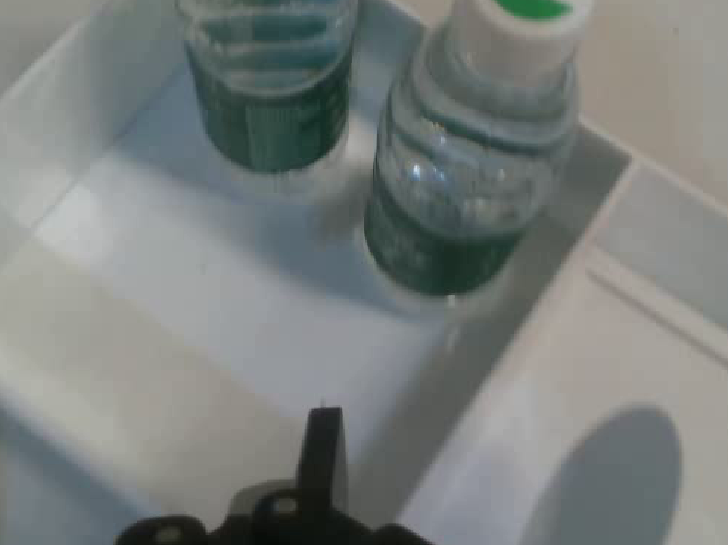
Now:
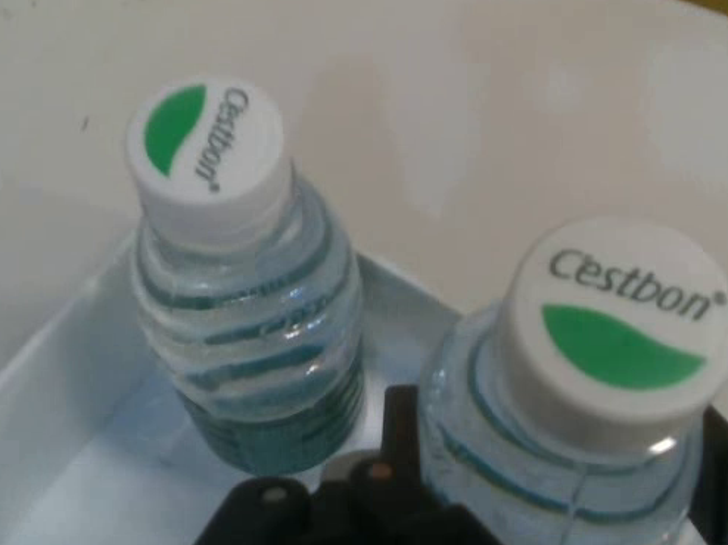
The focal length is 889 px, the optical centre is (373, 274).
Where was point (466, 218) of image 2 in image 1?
out of view
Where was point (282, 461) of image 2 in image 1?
[281, 152]
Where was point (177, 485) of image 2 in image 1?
[185, 190]
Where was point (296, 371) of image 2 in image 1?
[302, 45]
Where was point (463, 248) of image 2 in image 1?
[438, 8]
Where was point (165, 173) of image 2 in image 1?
out of view
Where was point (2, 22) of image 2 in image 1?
out of view
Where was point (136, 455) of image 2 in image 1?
[149, 165]
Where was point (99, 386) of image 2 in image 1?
[119, 96]
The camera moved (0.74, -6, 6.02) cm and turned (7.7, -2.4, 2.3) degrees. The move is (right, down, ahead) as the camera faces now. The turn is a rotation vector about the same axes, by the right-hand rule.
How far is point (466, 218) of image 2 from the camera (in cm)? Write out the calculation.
Match in image 1: out of view, so can't triangulate
Depth by eye ≈ 39.1 cm
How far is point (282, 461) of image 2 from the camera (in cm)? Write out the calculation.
Match in image 1: (281, 152)
Lens distortion: small
Without the rotation = (281, 152) rotated by (-7.7, 2.4, -2.3) degrees = (317, 275)
Parallax in y = 275 − 461 = -186 px
Pixels from centre = 275 − 274 = 1 px
Depth = (focal length × move down − pixels from centre × move ahead) / parallax = (889 × (-6) − 1 × 6.02) / (-186) = (-5334 − 6.02) / (-186) = -5340.02 / (-186) = 28.7 cm
